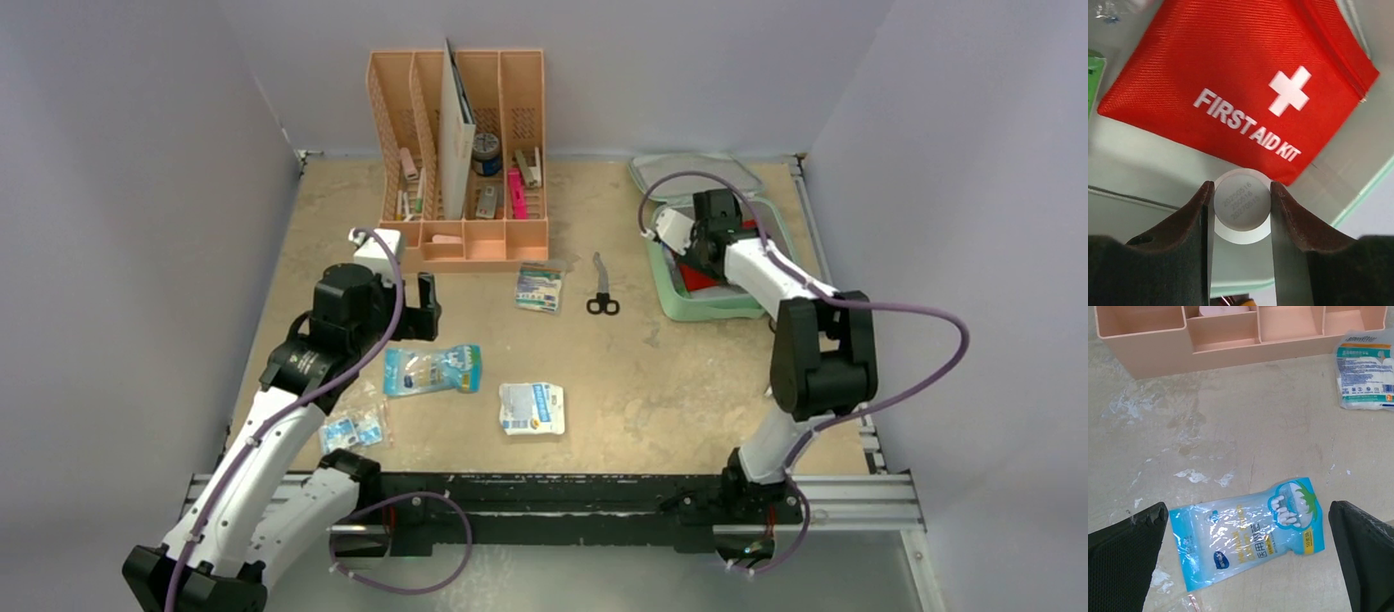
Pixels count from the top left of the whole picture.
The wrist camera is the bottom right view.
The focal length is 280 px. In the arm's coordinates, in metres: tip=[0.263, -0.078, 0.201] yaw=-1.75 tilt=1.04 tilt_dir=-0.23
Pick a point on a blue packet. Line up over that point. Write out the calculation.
Blue packet: pixel (1246, 539)
Where the gripper would land: (1245, 513)
Error right in the image ≈ 0.001 m
Error up in the image ≈ -0.029 m
Image right, in the arm's axes = (cos(yaw), sin(yaw)) = (cos(-1.75), sin(-1.75)) = (-0.178, -0.984)
Image up, in the arm's axes = (-sin(yaw), cos(yaw)) = (0.984, -0.178)
Move = error right × image right + error up × image up = 0.001 × (-0.178, -0.984) + (-0.029) × (0.984, -0.178) = (-0.029, 0.004) m
Target = tip + move = (0.263, -0.078) + (-0.029, 0.004) = (0.234, -0.074) m
Distance to move = √((-0.029)² + 0.004²) = 0.029 m
Already lined up (within 0.02 m)? 0.029 ≥ 0.02, so no
